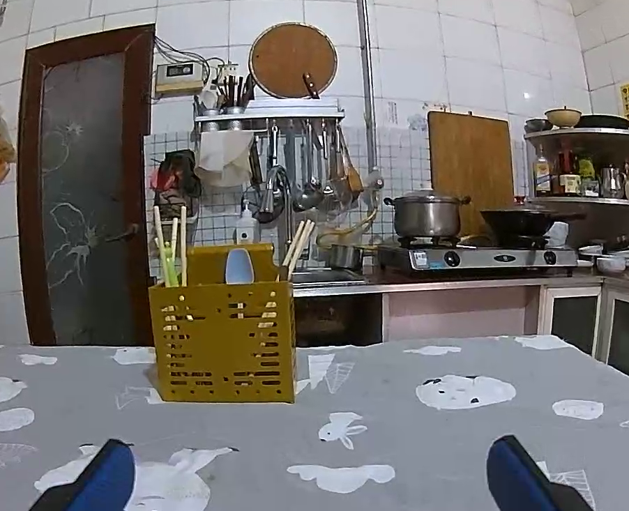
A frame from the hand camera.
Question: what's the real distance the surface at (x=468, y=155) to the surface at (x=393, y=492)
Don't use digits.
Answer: One hundred eighty-three centimetres.

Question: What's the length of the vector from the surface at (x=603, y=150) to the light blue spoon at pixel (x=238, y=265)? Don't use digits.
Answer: Two hundred one centimetres.

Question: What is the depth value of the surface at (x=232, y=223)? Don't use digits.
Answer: One hundred seventy-three centimetres.

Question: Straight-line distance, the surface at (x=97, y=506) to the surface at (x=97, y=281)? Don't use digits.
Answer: One hundred eighty-five centimetres.

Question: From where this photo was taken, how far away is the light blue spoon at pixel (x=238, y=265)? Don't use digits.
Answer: Fifty centimetres.

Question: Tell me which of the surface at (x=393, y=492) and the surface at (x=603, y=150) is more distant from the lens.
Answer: The surface at (x=603, y=150).

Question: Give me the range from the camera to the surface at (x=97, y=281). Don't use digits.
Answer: One hundred sixty-nine centimetres.

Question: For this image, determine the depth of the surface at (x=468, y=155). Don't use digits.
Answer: One hundred eighty-five centimetres.

